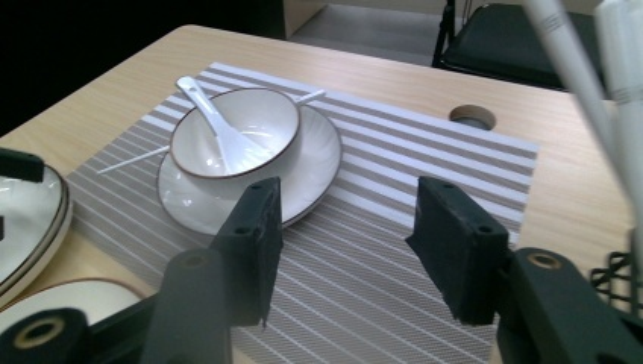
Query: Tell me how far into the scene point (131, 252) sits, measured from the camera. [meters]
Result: Around 0.301 m.
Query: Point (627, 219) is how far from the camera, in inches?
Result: Roughly 10.6 in from the viewpoint.
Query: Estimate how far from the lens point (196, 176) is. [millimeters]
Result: It's about 252 mm away.
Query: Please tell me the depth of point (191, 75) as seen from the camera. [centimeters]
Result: It's roughly 49.9 cm from the lens.
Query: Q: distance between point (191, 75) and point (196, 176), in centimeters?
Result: approx 30.9 cm
